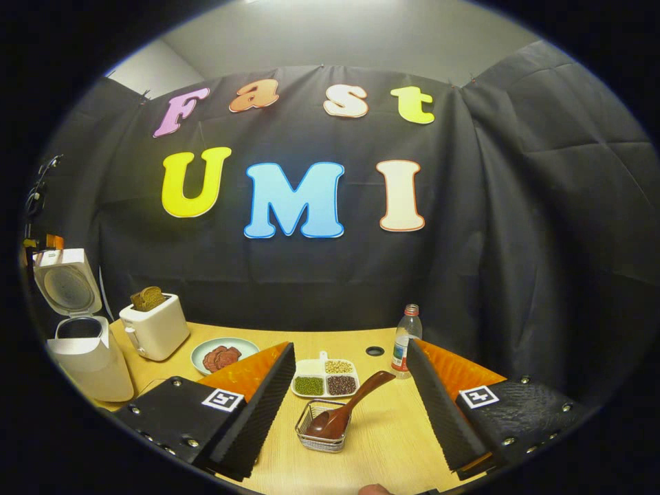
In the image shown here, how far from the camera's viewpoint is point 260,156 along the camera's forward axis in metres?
0.73

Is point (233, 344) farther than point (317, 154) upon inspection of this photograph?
No

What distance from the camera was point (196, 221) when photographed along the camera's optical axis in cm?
72.8

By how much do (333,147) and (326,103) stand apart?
261mm

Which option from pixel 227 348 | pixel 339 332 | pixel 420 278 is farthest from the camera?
pixel 420 278

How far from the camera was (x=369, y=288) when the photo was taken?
775 mm

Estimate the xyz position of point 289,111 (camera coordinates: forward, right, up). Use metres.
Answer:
(0.731, -0.180, 0.626)

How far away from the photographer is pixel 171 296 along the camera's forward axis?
1.772 ft

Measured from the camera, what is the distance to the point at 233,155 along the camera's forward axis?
0.73 meters

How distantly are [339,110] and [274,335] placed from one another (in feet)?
3.26

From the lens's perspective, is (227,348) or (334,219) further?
(334,219)

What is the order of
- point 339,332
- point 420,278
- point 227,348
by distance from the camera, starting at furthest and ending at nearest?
point 420,278 → point 339,332 → point 227,348

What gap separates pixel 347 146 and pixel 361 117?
176 millimetres

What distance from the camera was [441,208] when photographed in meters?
0.75

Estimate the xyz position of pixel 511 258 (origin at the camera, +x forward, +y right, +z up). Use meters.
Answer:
(0.510, 0.554, -0.038)

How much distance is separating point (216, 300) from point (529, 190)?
120.0 cm

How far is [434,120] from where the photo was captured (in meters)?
0.74

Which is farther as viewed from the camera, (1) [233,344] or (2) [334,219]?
(2) [334,219]

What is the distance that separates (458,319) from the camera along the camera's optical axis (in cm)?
67.1

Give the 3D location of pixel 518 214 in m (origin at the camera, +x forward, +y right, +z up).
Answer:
(0.514, 0.603, 0.127)

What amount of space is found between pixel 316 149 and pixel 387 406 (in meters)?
0.90

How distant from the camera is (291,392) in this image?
15.29 inches

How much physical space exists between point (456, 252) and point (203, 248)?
93.6cm
